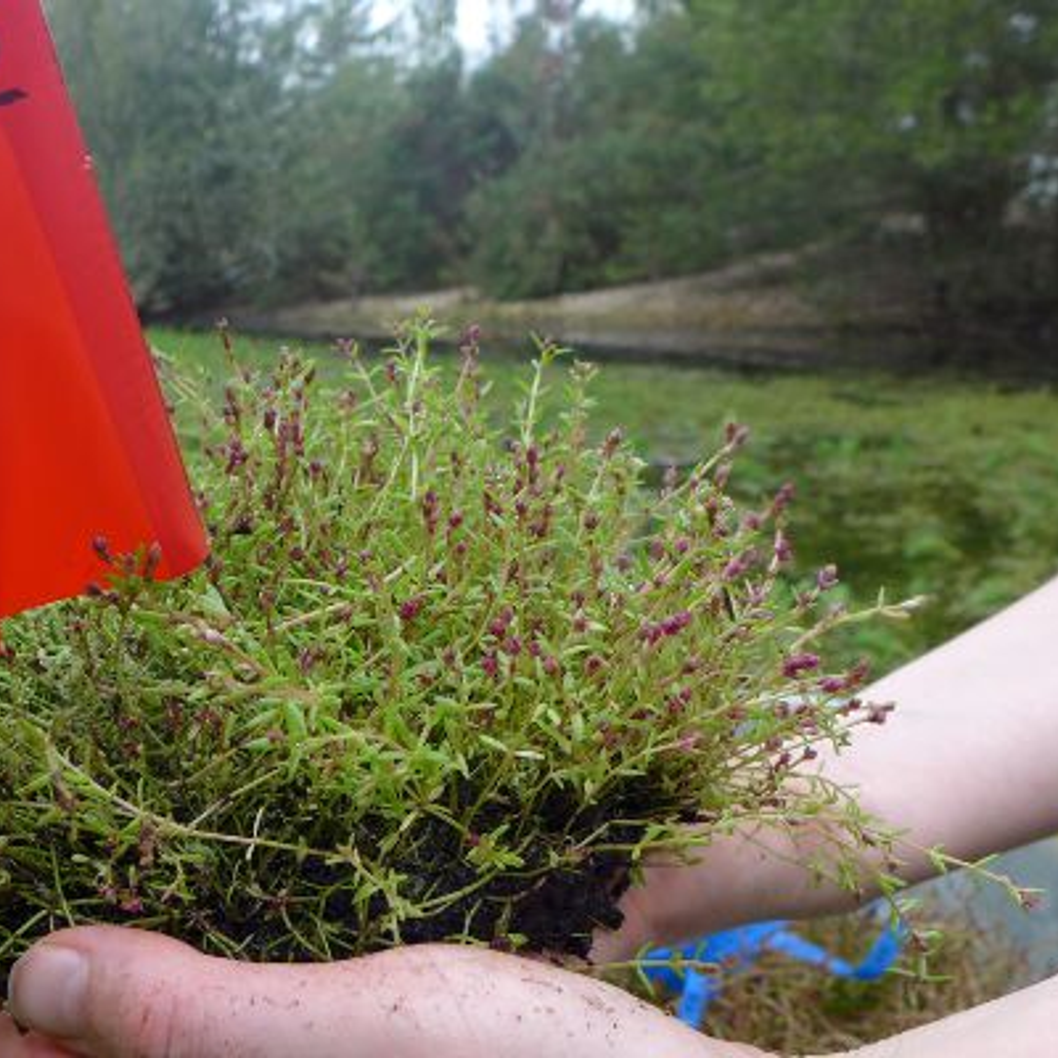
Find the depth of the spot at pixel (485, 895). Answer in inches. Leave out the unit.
27.2
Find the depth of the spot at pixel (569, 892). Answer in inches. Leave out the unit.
27.4
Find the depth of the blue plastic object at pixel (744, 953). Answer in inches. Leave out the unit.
36.0
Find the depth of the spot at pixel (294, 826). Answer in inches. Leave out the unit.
27.0
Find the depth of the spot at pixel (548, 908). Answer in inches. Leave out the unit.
27.5
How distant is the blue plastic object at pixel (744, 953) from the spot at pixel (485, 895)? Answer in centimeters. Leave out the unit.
28.3
